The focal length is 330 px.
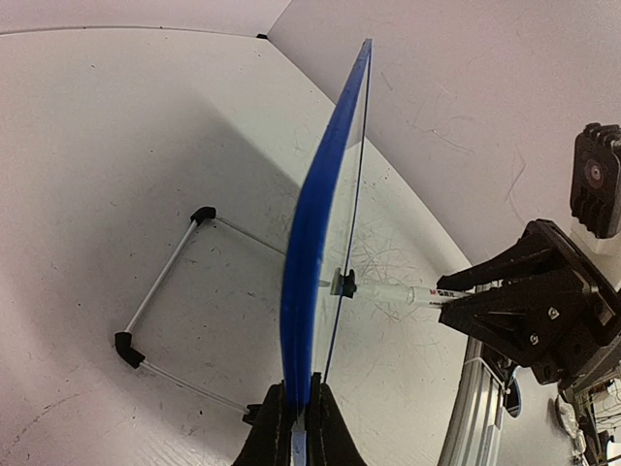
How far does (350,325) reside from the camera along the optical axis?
330 mm

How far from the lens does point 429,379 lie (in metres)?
0.35

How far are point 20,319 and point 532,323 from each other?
310mm

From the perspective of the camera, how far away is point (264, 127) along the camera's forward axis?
0.45m

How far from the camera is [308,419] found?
0.242 ft

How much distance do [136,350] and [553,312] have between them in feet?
0.84

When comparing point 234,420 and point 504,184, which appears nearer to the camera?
point 234,420

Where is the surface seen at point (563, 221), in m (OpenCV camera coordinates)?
(0.539, -0.010, 0.536)

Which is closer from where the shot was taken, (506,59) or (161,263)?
(161,263)

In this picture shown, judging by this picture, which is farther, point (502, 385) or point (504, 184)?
point (504, 184)

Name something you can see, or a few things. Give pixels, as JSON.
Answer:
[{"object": "wire stand", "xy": [123, 343]}]

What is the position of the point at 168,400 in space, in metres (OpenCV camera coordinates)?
(-0.089, 0.115, 0.186)

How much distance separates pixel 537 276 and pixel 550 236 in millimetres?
39

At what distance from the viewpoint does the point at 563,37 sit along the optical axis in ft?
1.36

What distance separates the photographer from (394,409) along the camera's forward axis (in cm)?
29.6

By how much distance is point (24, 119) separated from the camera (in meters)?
0.22

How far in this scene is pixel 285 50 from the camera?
2.341 feet

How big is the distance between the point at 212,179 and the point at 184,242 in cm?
8.8
